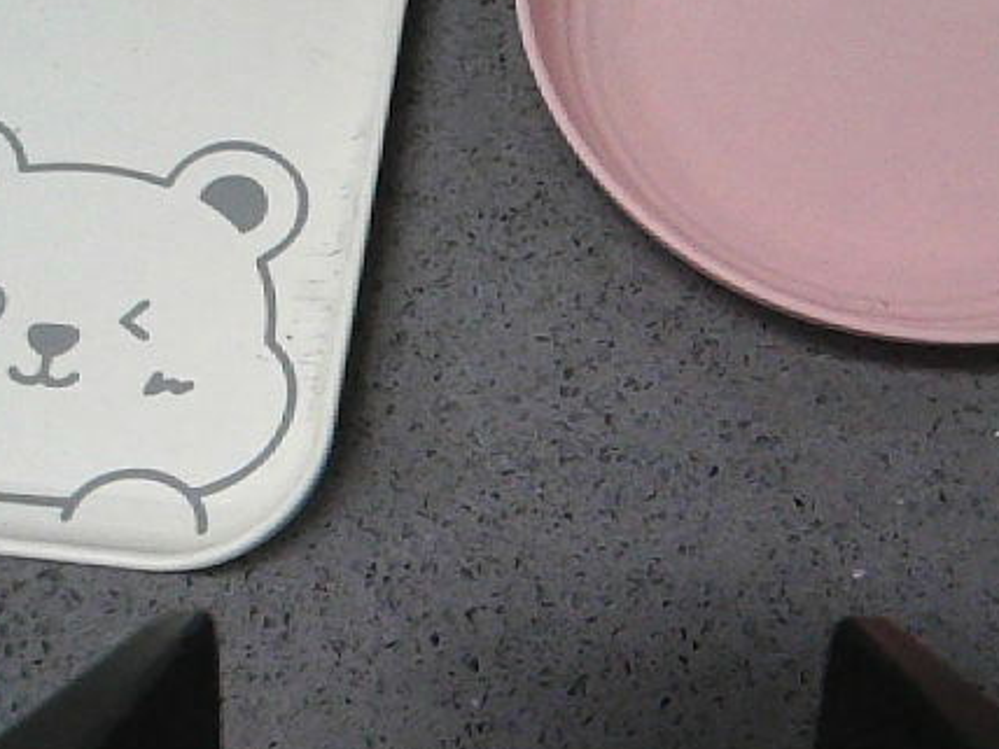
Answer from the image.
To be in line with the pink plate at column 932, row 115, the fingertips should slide 11 cm right.
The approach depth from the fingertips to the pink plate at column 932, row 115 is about 21 cm.
